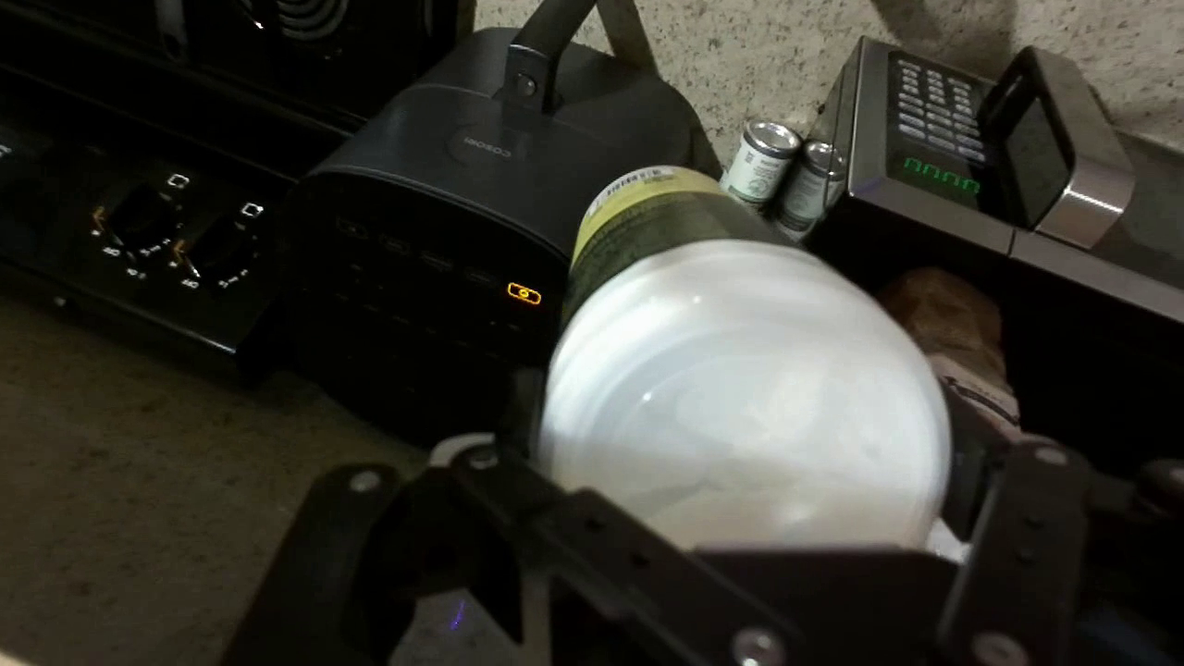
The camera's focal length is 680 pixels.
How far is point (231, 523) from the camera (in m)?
0.54
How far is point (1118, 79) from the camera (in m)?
0.53
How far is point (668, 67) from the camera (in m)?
0.62
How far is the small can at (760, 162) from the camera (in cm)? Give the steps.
True size ~ 4.6 cm
Opposite edges: (738, 150), (784, 175)
Apparent size = sqrt((784 - 738)**2 + (175 - 150)**2) = 52 px
Depth = focal length * true size / apparent size = 680 * 4.6 / 52 = 60.2 cm
